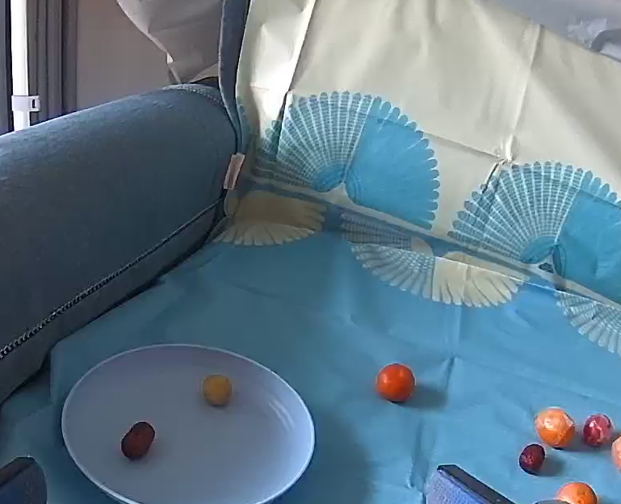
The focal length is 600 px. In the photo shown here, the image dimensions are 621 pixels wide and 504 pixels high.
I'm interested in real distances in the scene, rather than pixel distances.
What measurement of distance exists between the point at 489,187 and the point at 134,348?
19.93 inches

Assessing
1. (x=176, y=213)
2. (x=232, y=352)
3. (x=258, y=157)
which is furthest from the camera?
(x=258, y=157)

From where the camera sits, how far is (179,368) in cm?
51.8

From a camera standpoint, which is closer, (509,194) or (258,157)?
(509,194)

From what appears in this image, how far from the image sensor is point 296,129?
0.841m

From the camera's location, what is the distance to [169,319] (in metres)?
0.613

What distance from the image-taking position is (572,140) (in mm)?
749

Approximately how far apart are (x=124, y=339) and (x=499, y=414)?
1.232 ft

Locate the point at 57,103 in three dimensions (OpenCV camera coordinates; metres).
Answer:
(-0.506, -0.316, 1.137)

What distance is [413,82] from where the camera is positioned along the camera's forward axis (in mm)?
793

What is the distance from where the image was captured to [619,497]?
472mm

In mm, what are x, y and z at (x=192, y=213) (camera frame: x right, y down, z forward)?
(-149, -50, 758)

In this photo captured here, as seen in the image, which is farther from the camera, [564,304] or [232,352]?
[564,304]

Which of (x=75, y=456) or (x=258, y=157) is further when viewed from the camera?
(x=258, y=157)

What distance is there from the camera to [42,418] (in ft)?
1.391

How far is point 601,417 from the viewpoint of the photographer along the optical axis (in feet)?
1.761

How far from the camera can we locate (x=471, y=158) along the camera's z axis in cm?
79.1

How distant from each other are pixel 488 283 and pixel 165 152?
447 millimetres

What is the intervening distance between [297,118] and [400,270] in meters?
0.255

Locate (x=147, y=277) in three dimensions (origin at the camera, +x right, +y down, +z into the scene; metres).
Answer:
(-0.187, 0.028, 0.678)

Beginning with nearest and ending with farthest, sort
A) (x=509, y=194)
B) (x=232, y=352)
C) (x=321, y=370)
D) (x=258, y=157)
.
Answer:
1. (x=232, y=352)
2. (x=321, y=370)
3. (x=509, y=194)
4. (x=258, y=157)

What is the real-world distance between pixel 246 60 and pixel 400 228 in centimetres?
32.7

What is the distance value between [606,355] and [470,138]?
33.2 cm
